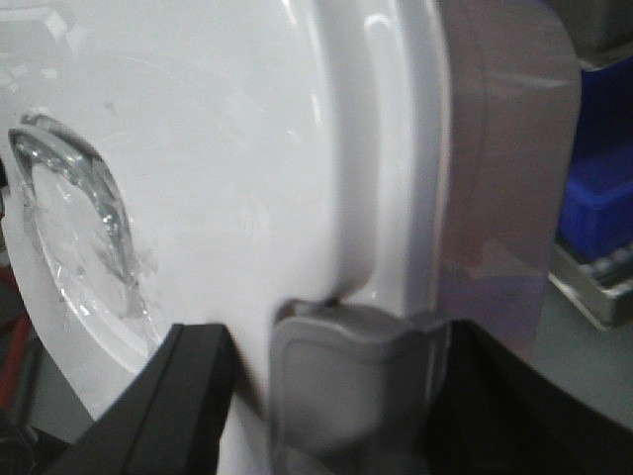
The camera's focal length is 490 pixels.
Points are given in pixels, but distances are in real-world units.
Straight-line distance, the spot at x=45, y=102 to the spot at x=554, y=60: 155 mm.
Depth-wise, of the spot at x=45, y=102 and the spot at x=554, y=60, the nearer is the spot at x=554, y=60.
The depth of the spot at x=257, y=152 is 91 mm.
